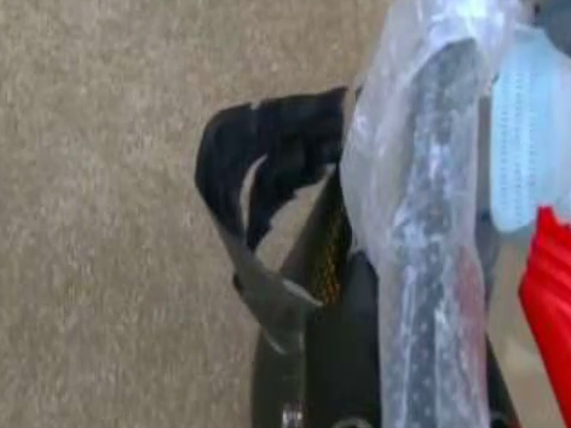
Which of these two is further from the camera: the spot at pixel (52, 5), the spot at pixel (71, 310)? spot at pixel (52, 5)
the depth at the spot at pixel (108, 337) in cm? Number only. 41.1
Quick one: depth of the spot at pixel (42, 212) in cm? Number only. 42.8
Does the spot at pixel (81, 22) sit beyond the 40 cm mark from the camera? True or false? True.
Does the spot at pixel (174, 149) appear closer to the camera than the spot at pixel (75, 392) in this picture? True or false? False.
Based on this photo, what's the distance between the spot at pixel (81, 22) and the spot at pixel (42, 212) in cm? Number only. 12.4
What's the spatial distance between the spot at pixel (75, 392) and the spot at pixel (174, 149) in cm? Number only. 15.6
